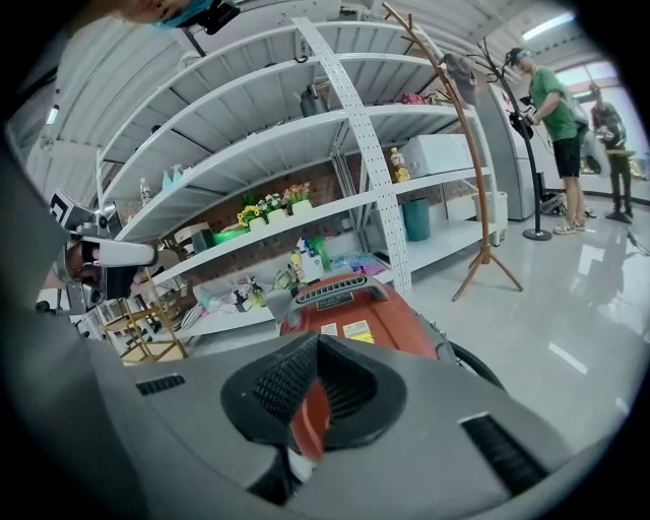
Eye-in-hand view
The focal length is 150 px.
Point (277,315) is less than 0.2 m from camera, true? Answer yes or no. No
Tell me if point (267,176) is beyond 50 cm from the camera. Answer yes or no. Yes
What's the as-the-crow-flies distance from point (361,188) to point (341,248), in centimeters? ~61.6 cm
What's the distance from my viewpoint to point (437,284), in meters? ~0.800 m
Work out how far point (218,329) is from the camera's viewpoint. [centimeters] ~81.3 cm
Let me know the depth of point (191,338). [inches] ~41.3 in
